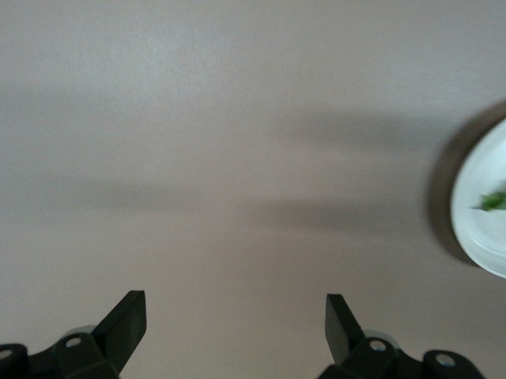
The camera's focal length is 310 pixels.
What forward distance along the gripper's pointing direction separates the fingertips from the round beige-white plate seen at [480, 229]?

169mm

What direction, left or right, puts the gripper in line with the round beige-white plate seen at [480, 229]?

Right

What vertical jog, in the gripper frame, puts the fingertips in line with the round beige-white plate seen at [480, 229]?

8mm up

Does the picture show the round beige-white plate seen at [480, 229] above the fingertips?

Yes

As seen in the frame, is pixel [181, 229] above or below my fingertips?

Above

